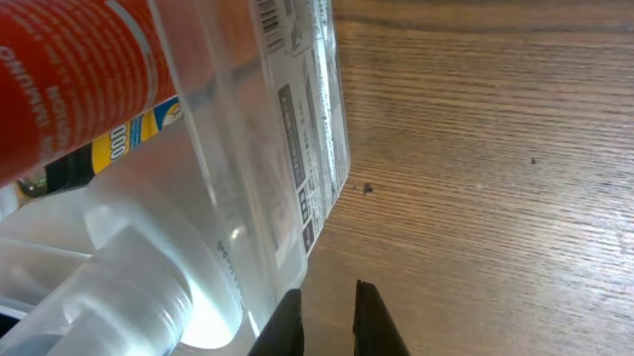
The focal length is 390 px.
point column 496, row 87 observed depth (mm)	145
point column 324, row 346 distance from point column 496, row 87 (mm)	199
farther-by point column 324, row 346 vs point column 524, row 38 (mm)	132
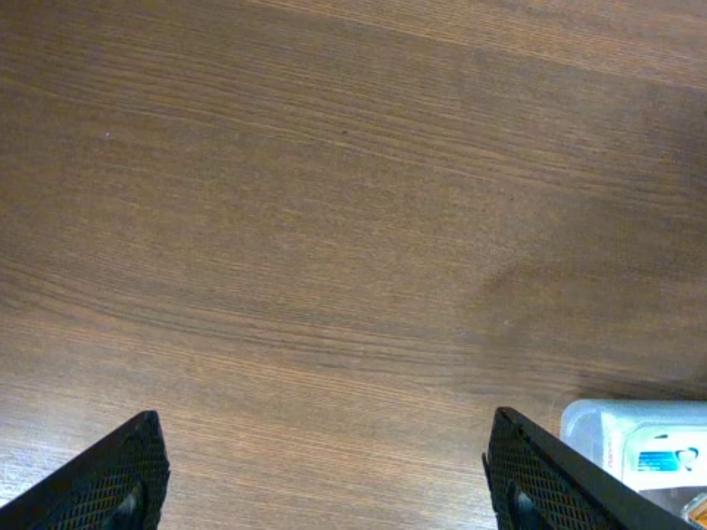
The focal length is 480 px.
point column 538, row 52 observed depth (mm)	400
point column 234, row 432 distance from point column 84, row 175 (mm)	234
